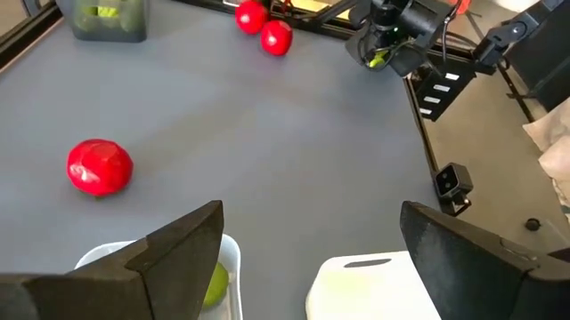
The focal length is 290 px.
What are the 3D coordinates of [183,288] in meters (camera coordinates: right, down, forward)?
(-0.027, 0.033, 0.075)

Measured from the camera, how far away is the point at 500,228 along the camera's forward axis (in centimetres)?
158.9

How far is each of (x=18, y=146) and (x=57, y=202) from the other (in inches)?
4.35

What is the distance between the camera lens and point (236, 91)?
0.53 meters

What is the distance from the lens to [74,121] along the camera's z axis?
0.42 m

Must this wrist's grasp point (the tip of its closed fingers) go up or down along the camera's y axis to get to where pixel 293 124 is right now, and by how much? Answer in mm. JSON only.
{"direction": "up", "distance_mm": 86}

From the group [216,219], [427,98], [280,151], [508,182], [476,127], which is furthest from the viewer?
[476,127]

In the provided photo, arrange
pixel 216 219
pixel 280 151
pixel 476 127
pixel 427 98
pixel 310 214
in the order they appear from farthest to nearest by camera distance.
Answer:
pixel 476 127 → pixel 427 98 → pixel 280 151 → pixel 310 214 → pixel 216 219

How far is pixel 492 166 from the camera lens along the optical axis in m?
1.88

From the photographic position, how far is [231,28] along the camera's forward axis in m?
0.66

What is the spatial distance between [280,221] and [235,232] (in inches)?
2.49

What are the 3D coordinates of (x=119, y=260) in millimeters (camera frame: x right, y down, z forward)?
(-37, 21, 63)

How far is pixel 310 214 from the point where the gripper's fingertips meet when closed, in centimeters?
31.0

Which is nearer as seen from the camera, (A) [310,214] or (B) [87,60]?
(A) [310,214]

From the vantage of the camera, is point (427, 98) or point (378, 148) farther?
point (427, 98)

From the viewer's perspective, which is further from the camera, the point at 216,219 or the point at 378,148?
the point at 378,148

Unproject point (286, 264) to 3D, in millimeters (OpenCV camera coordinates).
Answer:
(-1, 130, 368)

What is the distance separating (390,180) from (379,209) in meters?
0.06

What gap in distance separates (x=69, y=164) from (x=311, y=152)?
0.33 m

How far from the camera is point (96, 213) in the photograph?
356 mm

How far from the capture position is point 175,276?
0.07m

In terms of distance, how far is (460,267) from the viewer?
0.245ft

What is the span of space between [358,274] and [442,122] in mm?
2031

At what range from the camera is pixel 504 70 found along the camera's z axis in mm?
2782

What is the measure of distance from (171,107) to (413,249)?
18.35 inches

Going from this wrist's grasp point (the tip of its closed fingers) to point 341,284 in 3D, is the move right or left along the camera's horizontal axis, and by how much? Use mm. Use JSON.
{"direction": "right", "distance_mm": 55}

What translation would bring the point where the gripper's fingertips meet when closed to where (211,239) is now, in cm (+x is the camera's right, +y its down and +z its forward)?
(-3.5, 0.6, -1.7)
